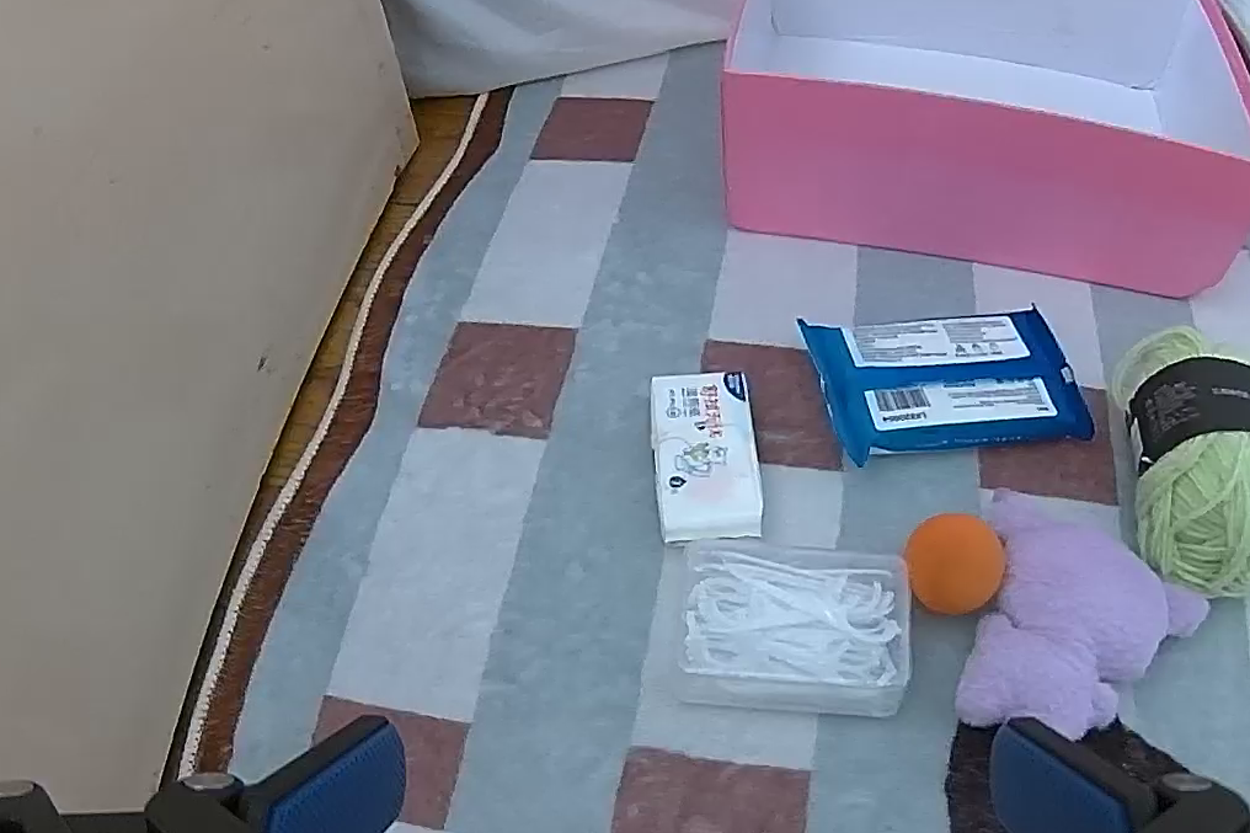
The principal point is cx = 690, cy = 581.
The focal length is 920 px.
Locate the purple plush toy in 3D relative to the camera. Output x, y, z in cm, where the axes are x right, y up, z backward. (15.0, -4.4, -34.4)
